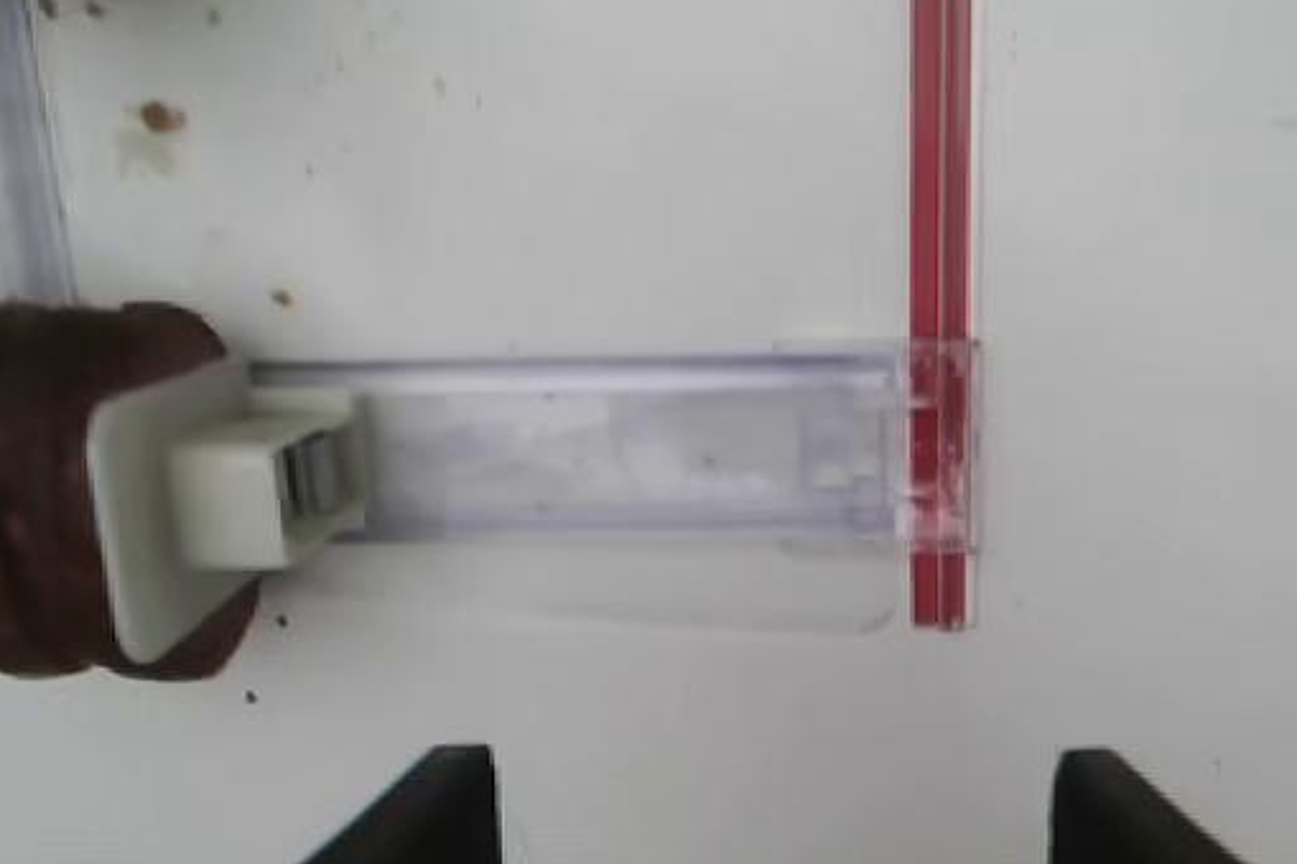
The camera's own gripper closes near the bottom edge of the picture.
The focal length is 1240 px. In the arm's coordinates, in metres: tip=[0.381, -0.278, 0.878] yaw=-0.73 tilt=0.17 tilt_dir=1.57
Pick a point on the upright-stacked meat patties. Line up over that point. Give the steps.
Upright-stacked meat patties: pixel (47, 493)
Where the gripper would land: (845, 522)
Offset right in the image ≈ -0.114 m
Offset up in the image ≈ 0.017 m
Image right, in the arm's axes = (cos(yaw), sin(yaw)) = (cos(-0.73), sin(-0.73)) = (0.745, -0.667)
Image up, in the arm's axes = (-sin(yaw), cos(yaw)) = (0.667, 0.745)
Move = offset right × image right + offset up × image up = -0.114 × (0.745, -0.667) + 0.017 × (0.667, 0.745) = (-0.074, 0.089) m
Goal = tip + move = (0.381, -0.278) + (-0.074, 0.089) = (0.307, -0.189) m
Distance to move = √((-0.074)² + 0.089²) = 0.116 m
Lined up to begin with (within 0.02 m)? 0.116 ≥ 0.02, so no
